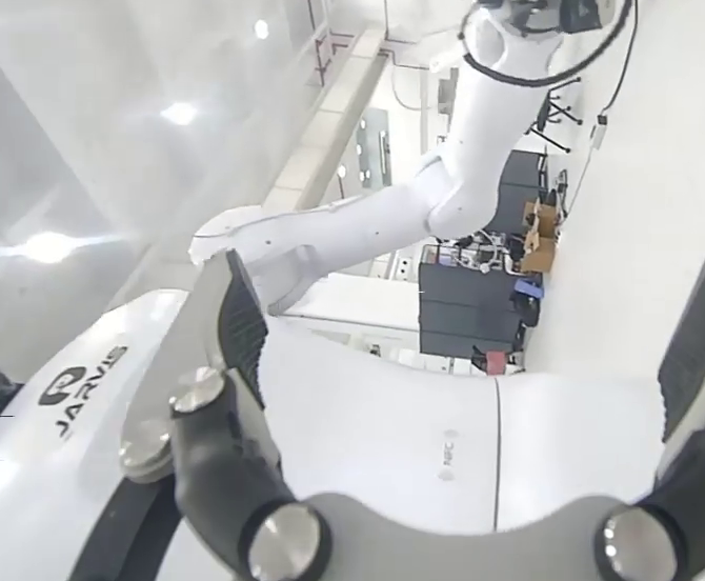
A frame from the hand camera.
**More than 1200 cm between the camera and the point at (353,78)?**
no

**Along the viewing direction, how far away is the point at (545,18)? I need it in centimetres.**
about 23.5 cm

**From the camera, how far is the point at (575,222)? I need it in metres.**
about 3.675 m

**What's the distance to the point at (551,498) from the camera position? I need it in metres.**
about 0.345 m

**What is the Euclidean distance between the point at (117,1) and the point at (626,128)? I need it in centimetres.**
about 499.6 cm

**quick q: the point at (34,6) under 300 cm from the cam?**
no

